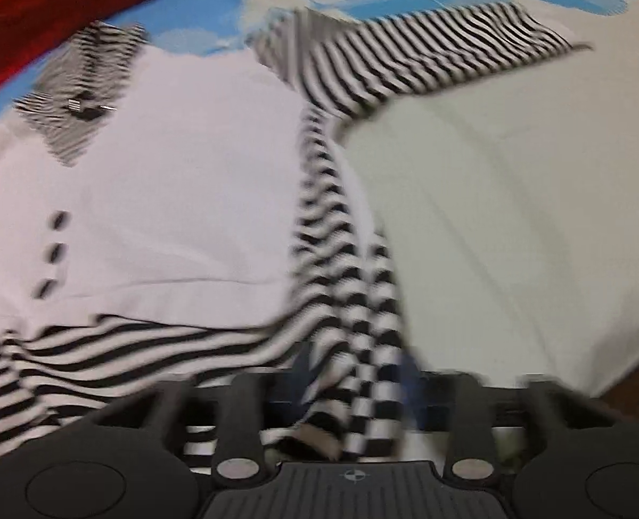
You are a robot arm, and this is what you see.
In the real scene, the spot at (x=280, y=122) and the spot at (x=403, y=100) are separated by 0.100 m, point to point.
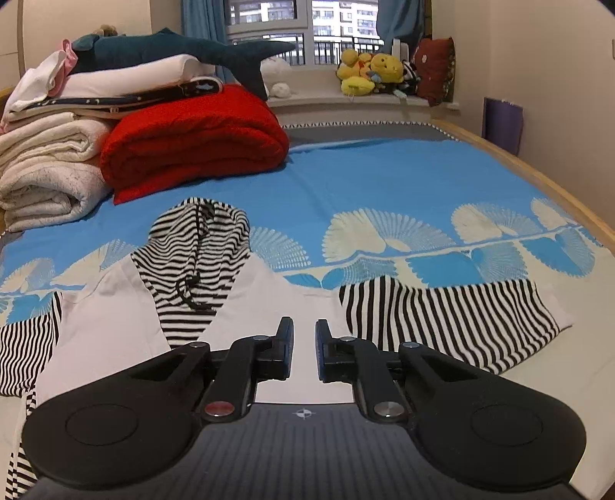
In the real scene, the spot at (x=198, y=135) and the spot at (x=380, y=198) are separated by 0.492 m, point to point.
